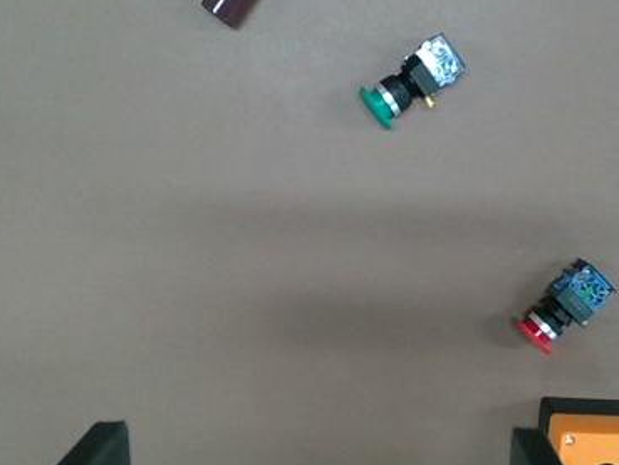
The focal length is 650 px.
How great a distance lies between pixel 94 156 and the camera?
547 millimetres

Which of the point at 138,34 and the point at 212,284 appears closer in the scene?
the point at 138,34

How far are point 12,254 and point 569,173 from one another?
47.1cm

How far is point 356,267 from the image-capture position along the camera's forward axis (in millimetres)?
548

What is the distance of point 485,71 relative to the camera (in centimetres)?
50.6

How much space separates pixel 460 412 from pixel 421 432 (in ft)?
0.13

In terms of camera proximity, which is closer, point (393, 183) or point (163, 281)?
point (393, 183)

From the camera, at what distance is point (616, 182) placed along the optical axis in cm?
51.5

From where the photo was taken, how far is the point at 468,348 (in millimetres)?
554

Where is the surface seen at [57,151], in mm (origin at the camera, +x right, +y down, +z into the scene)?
(-205, -67, 549)

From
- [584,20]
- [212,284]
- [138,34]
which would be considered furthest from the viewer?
[212,284]

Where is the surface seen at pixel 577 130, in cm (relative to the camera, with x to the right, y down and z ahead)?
(21.9, -8.3, 50.9)

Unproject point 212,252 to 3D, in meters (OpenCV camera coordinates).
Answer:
(-0.080, 0.016, 0.556)

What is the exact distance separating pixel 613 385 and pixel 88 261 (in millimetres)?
465

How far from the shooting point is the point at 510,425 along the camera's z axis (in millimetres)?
566

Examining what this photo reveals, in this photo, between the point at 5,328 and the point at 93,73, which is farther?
the point at 5,328

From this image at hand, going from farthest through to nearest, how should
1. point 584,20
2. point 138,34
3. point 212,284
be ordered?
point 212,284 → point 138,34 → point 584,20

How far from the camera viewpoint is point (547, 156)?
51.5 centimetres

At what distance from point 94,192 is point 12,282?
109 millimetres

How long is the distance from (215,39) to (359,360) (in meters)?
0.29

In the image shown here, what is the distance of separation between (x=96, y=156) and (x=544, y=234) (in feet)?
1.23

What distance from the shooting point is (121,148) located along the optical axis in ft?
1.78

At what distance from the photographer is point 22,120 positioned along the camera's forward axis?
546 mm
